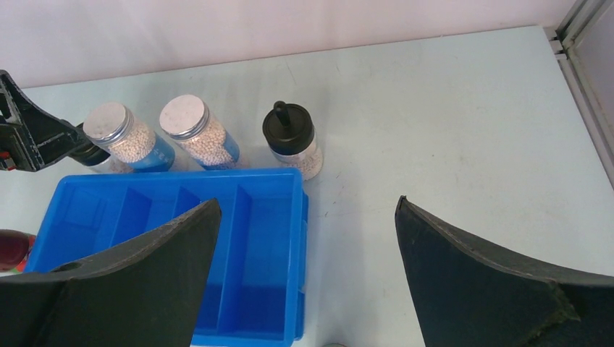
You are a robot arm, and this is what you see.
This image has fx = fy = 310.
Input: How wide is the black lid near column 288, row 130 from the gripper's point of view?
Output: roughly 0.066 m
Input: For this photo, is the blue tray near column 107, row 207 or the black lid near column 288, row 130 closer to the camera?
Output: the black lid
